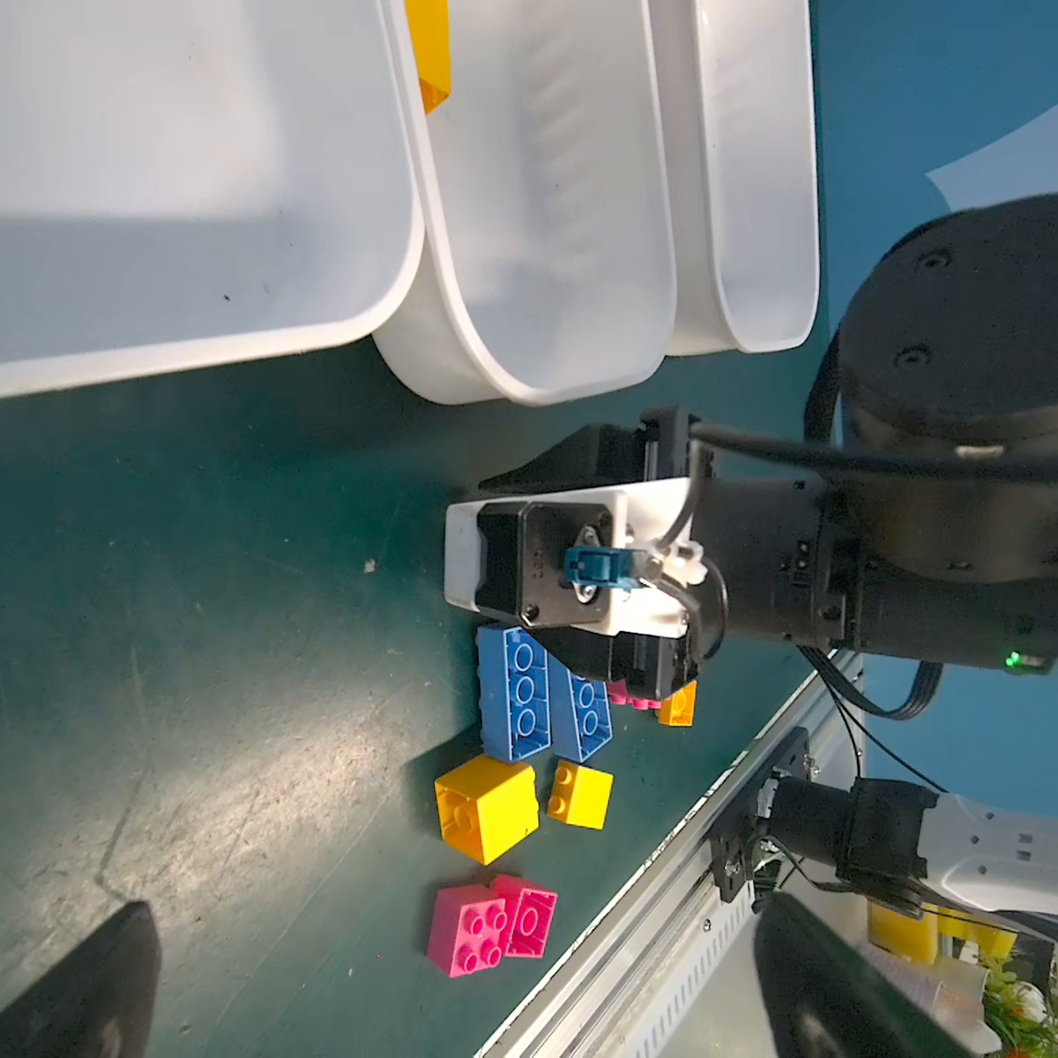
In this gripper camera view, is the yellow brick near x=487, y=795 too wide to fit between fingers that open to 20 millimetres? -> yep
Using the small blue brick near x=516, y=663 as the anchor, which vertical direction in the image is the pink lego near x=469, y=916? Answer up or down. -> down
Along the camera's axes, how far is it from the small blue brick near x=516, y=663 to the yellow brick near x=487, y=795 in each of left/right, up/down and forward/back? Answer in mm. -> left 16 millimetres, then down 54 millimetres, then back 23 millimetres
